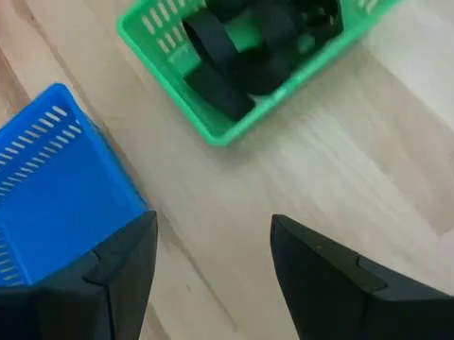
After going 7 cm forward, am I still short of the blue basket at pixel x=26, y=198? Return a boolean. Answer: true
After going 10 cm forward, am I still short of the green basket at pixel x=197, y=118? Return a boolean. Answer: false
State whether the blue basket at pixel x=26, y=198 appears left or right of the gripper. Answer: left
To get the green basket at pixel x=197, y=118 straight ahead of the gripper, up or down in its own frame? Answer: up
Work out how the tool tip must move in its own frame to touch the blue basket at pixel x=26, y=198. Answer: left: 15.1 cm, down: 5.9 cm, forward: 14.4 cm
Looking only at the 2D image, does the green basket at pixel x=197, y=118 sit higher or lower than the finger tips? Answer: higher
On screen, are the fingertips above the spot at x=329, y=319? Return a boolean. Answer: true
